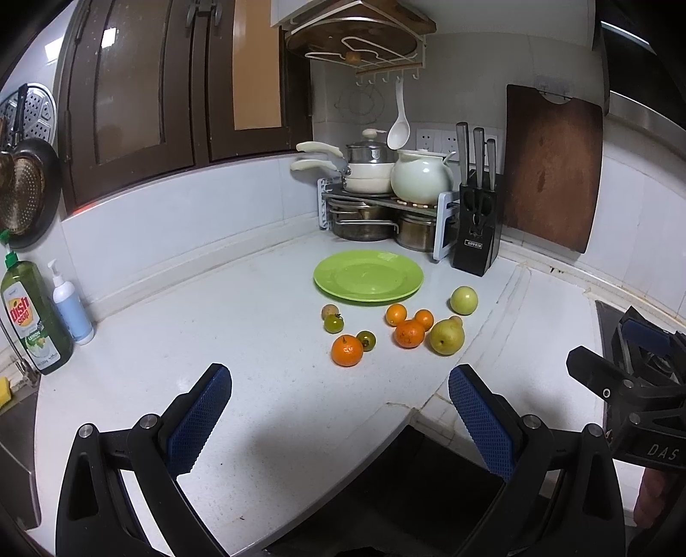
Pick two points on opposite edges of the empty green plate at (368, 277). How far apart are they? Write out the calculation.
Real size: about 22.1 cm
Edges: (312, 277), (424, 277)
Apparent size = 424 - 312 = 112 px
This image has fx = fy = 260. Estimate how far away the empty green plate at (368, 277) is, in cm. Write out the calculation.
Depth = focal length * real size / apparent size = 260 * 22.1 / 112 = 51.3 cm
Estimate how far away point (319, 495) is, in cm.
18.9
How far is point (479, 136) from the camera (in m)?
0.379
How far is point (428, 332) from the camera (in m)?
0.390
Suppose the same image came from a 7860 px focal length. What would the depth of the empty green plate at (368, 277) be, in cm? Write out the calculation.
Depth = focal length * real size / apparent size = 7860 * 22.1 / 112 = 1550.9 cm
